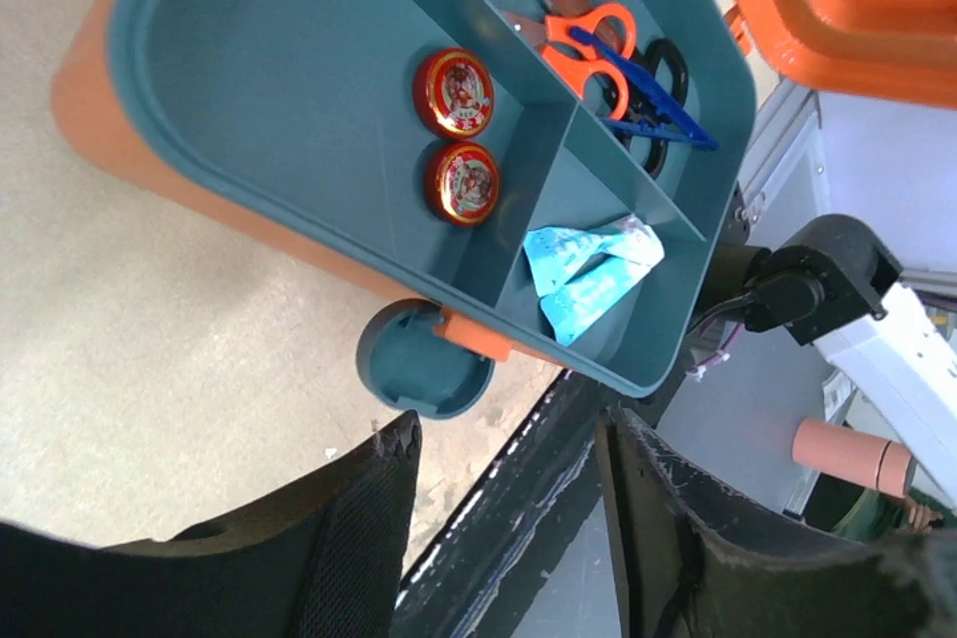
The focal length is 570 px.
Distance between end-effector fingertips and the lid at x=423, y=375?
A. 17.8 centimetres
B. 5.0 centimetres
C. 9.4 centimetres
B. 5.0 centimetres
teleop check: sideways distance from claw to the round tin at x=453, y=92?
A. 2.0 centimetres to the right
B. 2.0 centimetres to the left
B. 2.0 centimetres to the left
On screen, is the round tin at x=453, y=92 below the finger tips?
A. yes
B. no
B. no
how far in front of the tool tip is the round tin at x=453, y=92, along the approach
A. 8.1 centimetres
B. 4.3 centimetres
A. 8.1 centimetres
